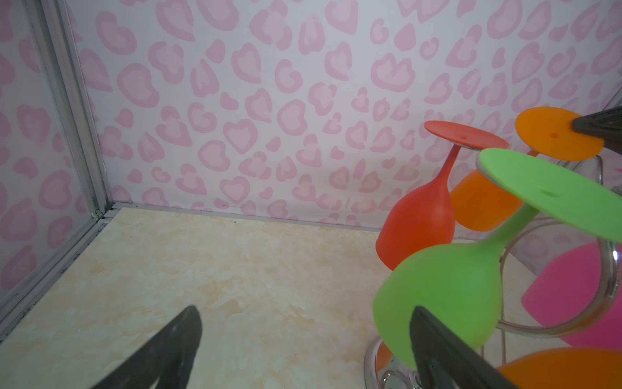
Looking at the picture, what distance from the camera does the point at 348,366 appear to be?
0.332 metres

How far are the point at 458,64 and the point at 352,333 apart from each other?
561 mm

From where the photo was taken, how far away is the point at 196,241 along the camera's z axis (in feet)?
1.500

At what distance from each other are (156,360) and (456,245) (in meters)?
0.191

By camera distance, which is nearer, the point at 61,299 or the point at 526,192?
the point at 526,192

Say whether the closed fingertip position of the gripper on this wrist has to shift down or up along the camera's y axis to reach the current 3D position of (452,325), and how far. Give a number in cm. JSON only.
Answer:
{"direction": "down", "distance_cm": 3.5}

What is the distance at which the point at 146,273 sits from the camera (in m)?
0.378

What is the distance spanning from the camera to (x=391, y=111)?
0.505m

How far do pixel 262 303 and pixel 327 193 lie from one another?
30.8cm

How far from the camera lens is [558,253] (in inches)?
25.17

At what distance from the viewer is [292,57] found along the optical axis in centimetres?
42.7

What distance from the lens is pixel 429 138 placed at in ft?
1.808

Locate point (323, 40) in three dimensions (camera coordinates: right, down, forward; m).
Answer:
(0.040, -0.279, 0.421)

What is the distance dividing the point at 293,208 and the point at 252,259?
0.622 ft

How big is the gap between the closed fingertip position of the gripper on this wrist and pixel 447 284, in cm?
12.1

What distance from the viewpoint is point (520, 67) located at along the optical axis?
1.616 feet

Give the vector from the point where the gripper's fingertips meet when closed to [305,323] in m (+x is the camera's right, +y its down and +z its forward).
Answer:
(0.006, 0.154, 0.277)

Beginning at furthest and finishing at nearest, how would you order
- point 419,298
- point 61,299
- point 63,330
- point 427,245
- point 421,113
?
1. point 421,113
2. point 61,299
3. point 63,330
4. point 427,245
5. point 419,298

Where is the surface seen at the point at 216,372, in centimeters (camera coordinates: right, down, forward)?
(-11.4, 22.3, 29.1)

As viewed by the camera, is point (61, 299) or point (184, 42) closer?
point (61, 299)

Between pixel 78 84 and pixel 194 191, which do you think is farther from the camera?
pixel 194 191

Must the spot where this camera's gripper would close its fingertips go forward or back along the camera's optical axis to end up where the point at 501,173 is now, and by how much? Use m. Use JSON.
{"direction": "forward", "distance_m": 0.025}

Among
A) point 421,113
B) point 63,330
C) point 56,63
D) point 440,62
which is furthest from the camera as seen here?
point 421,113

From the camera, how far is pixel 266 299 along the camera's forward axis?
1.278 ft

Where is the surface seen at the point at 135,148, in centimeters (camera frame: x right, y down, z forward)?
(-35.9, -9.3, 46.9)

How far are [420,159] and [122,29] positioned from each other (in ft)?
2.215

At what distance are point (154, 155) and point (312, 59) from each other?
390 millimetres
